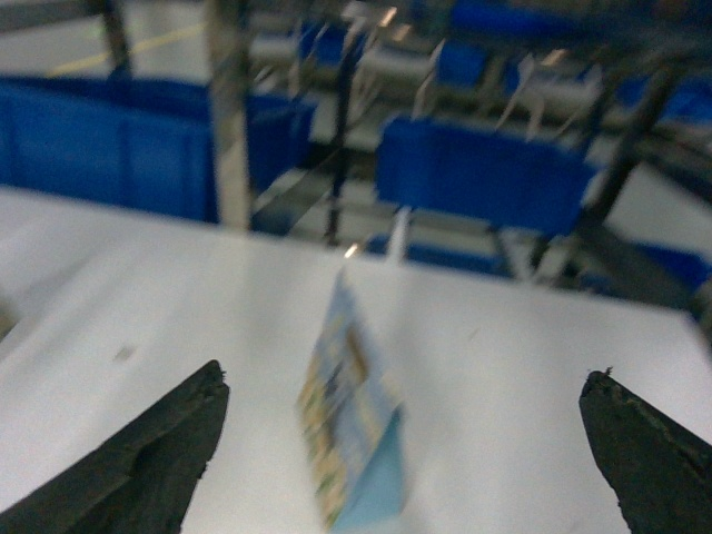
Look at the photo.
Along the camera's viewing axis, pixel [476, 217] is 1.008 m out.
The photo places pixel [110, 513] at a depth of 0.062 m.
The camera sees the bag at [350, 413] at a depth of 0.304 m.
